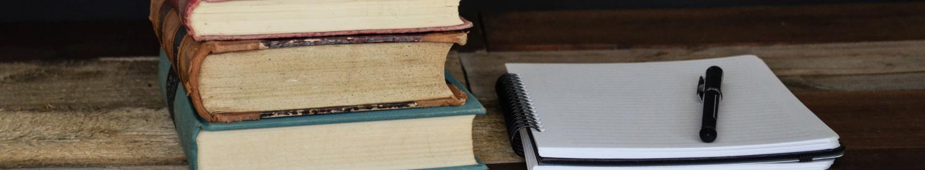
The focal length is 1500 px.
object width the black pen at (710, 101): 1.0 cm.
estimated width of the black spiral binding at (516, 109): 1.6 cm.
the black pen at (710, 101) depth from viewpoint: 77.5 cm.
